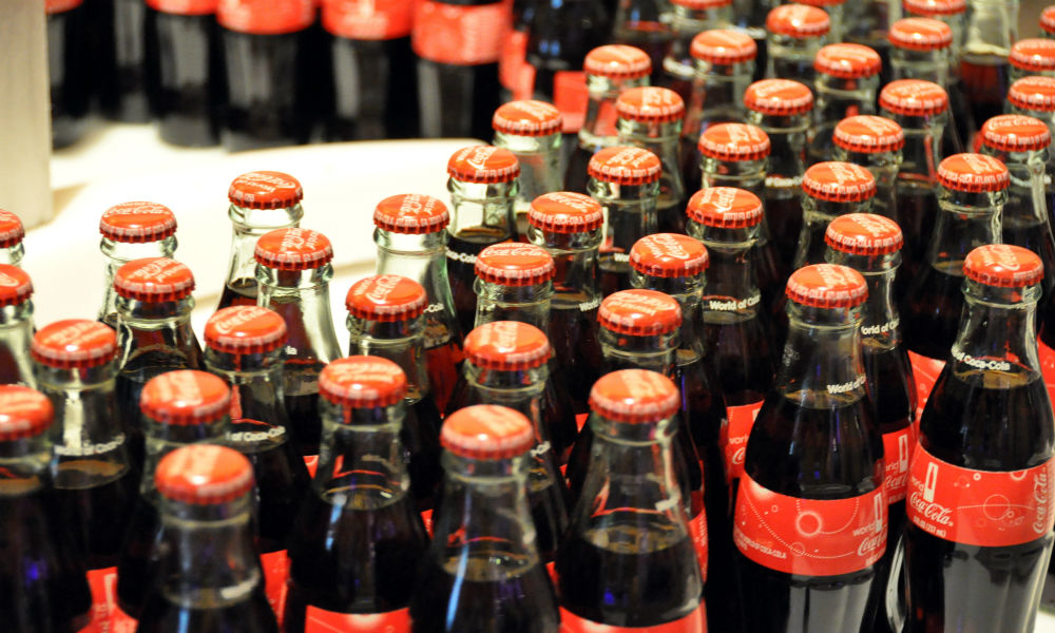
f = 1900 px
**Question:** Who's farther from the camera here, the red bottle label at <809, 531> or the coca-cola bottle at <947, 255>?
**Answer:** The coca-cola bottle.

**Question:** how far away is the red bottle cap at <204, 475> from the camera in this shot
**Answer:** 546 mm.

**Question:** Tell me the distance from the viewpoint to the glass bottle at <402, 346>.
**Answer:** 653 mm.

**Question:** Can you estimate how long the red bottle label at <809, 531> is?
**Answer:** 54 mm.

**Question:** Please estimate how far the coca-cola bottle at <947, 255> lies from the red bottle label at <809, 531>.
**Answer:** 166 mm.

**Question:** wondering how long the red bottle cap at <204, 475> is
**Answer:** 28 mm.

